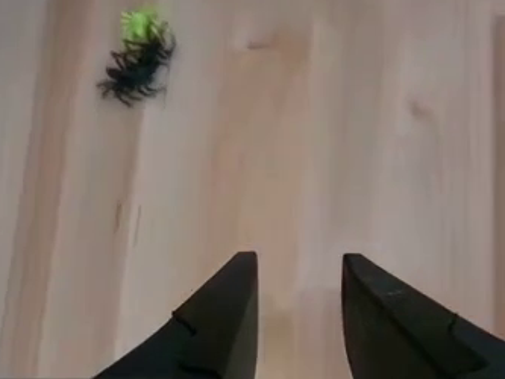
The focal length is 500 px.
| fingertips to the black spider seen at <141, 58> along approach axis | 18.8 cm |
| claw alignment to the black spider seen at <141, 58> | Left 7.8 cm and up 3.3 cm |
